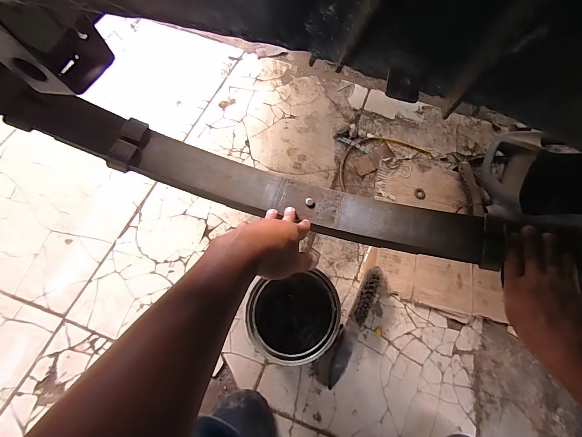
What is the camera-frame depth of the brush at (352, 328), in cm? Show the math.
Opposite edges: (379, 268), (328, 388)
Actual size parallel to the image plane ≈ 25.7 cm
Apparent size = √((379 − 328)² + (388 − 268)²) = 130 px
Focal length ≈ 310 px
Distance from the camera = focal length × actual size ÷ apparent size = 310 × 25.7 ÷ 130 = 61.3 cm
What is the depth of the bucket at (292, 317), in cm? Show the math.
Opposite edges: (292, 275), (292, 366)
Actual size parallel to the image plane ≈ 16.6 cm
Apparent size = 366 − 275 = 91 px
Distance from the camera = focal length × actual size ÷ apparent size = 310 × 16.6 ÷ 91 = 56.5 cm
